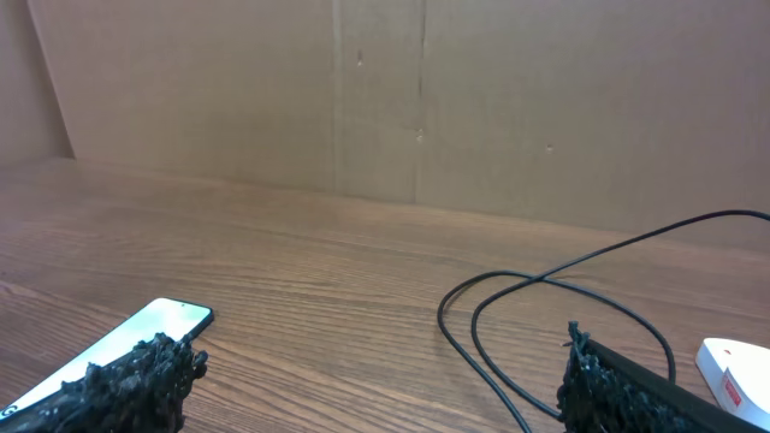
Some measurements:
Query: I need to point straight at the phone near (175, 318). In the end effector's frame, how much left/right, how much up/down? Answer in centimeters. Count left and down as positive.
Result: 20.5, 18.1
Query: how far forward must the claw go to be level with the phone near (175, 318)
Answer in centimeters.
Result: 23.3
